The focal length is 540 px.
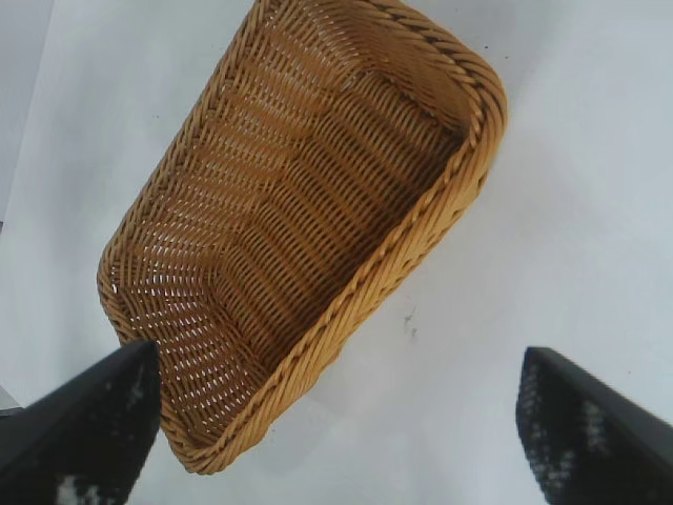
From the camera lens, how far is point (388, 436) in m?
0.33

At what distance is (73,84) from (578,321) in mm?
565

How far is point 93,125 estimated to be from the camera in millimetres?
564

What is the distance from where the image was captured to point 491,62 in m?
0.33

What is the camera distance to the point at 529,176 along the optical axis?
0.31 m

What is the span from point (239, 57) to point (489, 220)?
0.18 meters

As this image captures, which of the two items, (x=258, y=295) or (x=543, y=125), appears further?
(x=258, y=295)

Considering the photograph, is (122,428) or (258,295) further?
(258,295)

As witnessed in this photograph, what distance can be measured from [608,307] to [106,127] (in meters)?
0.48

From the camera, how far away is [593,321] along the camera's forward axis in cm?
28.1

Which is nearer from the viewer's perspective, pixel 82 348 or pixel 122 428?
pixel 122 428

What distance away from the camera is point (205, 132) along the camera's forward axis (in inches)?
14.04

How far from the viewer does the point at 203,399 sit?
35.0cm

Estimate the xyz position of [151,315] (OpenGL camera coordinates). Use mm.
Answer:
(-133, -53, -382)

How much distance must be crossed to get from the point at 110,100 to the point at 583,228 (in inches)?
18.44

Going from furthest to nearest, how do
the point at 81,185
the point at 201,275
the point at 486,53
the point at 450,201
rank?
the point at 81,185, the point at 201,275, the point at 486,53, the point at 450,201

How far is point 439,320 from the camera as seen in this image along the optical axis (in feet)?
1.07

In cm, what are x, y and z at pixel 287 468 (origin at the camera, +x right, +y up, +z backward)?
(-3.6, -15.5, -36.7)

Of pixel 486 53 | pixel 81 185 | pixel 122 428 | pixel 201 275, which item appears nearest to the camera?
pixel 122 428

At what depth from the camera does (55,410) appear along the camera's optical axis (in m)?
0.09

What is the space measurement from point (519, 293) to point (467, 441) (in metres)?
0.09

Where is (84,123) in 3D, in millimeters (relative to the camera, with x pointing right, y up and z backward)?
(-269, 123, -574)
